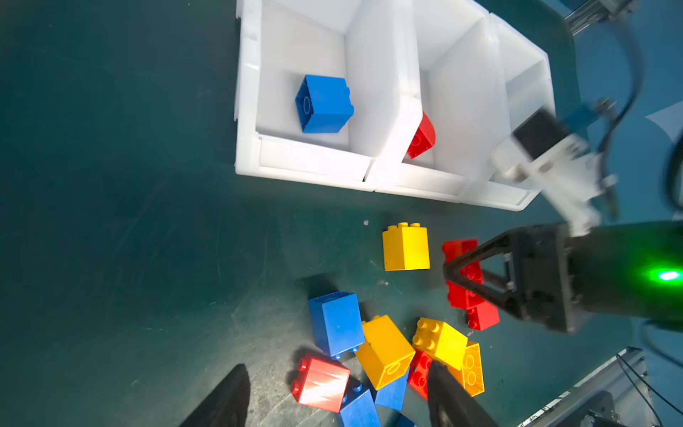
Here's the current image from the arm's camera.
Measured from the camera, the blue lego near <323, 101> is 20.3cm away.
The real width of the yellow lego near <404, 241> is roughly 4.3cm.
Width-wise, the blue lego near <323, 101> comes in at 5.0cm.
The red lego near <318, 387> is roughly 4.0cm across.
Along the camera's viewing axis, the yellow cube near <437, 338> is 23.2cm out.
The yellow lego near <404, 241> appears at a camera distance of 22.5cm.
